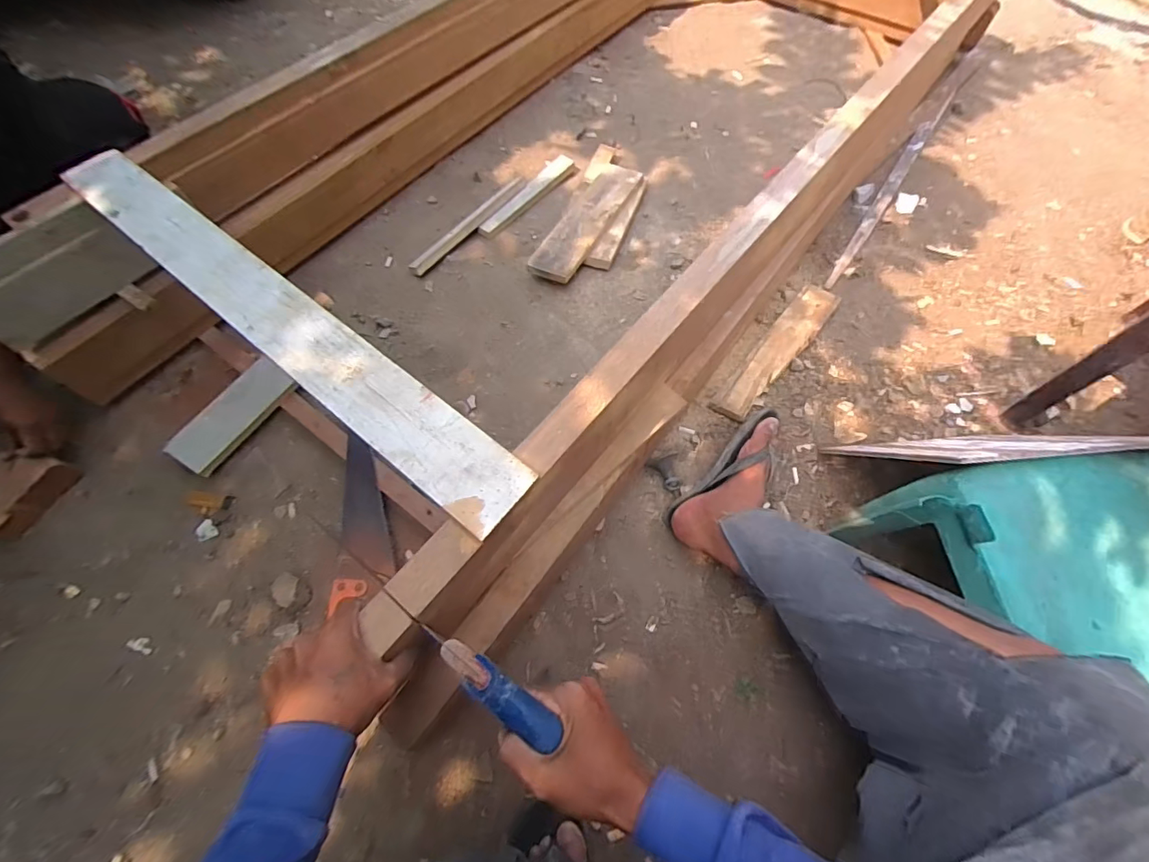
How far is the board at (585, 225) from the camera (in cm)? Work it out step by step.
Edges: (635, 171), (554, 283)
True size ≈ 30.6 cm
Size in the image = sqrt((635 - 554)^2 + (283 - 171)^2) = 138 px
Focal length ≈ 500 px
Distance = focal length * true size / size in the image = 500 * 30.6 / 138 = 110.9 cm
